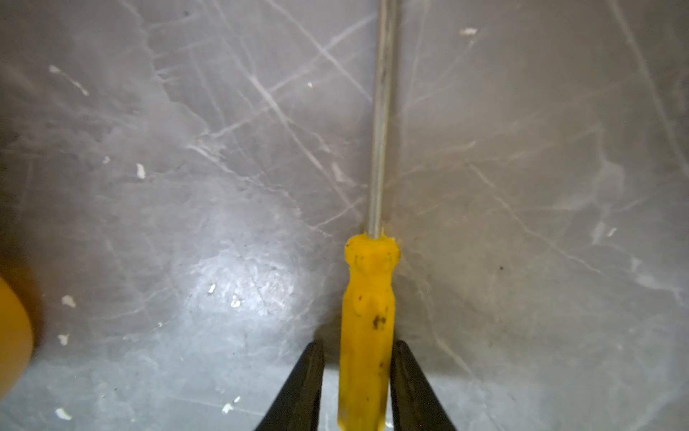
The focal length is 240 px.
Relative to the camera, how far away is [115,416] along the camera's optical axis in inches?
4.09

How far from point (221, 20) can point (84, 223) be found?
0.078 metres

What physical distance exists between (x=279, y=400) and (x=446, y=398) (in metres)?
0.070

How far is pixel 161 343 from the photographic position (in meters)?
0.094

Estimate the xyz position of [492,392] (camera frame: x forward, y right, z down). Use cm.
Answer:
(9.8, 5.8, 6.6)

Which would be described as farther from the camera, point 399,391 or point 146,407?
point 146,407

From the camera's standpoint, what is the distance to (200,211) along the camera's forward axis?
81 millimetres

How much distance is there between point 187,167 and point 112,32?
0.039 m

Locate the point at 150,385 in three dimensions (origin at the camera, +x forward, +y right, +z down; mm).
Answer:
(100, -82, 65)

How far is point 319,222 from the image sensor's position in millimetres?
82

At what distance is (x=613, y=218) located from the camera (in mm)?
80

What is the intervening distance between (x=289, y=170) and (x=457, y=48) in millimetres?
59

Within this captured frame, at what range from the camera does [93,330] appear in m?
0.093

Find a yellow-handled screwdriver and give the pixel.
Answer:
[367, 316]

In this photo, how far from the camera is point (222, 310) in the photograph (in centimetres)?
9.0

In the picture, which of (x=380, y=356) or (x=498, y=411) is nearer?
(x=380, y=356)

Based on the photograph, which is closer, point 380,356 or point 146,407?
point 380,356

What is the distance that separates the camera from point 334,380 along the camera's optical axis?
3.84 inches
